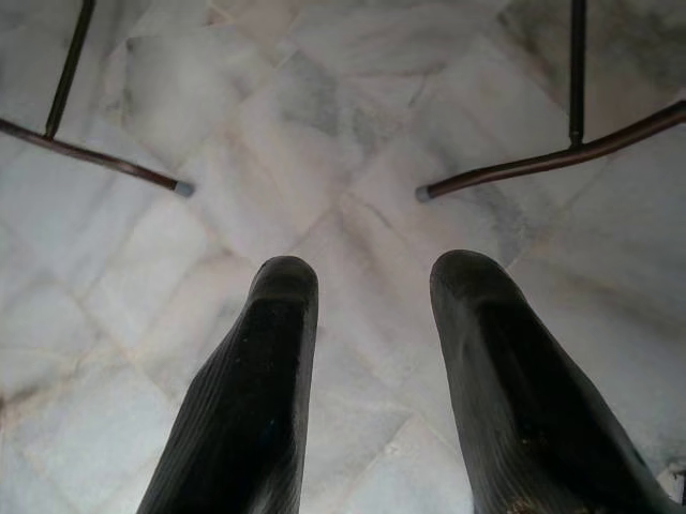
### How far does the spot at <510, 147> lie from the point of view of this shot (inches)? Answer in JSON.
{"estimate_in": 29.5}

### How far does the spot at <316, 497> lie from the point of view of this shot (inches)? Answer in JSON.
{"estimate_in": 25.9}

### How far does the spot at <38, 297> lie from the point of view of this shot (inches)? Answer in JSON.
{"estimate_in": 32.6}

